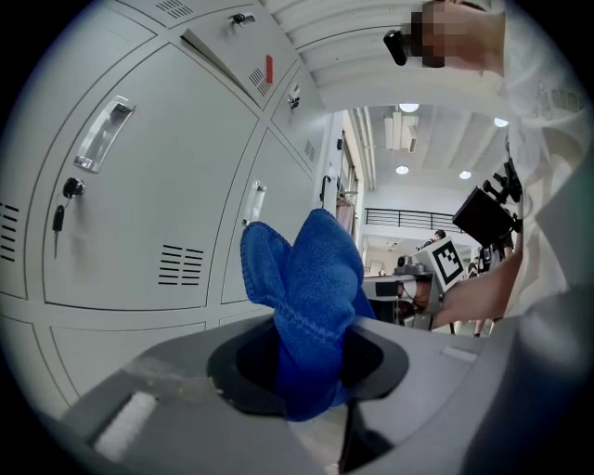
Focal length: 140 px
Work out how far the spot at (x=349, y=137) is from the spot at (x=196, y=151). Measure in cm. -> 476.6cm.
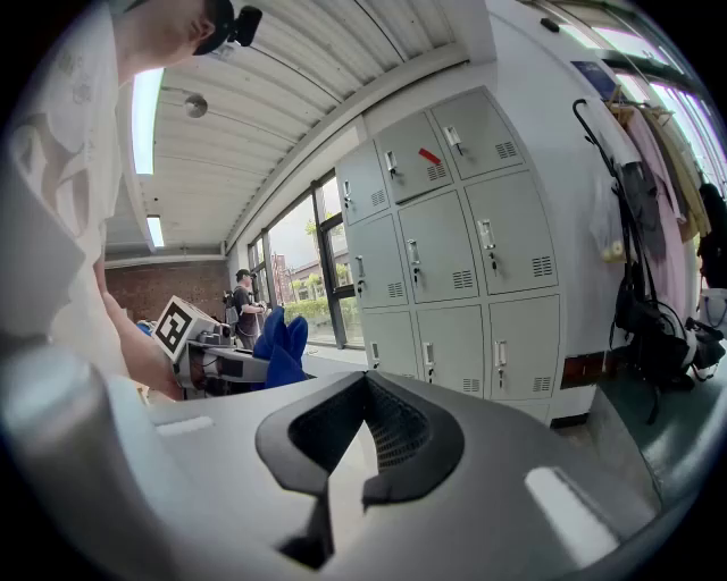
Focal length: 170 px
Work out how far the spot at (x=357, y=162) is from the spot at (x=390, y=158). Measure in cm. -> 20.8cm.
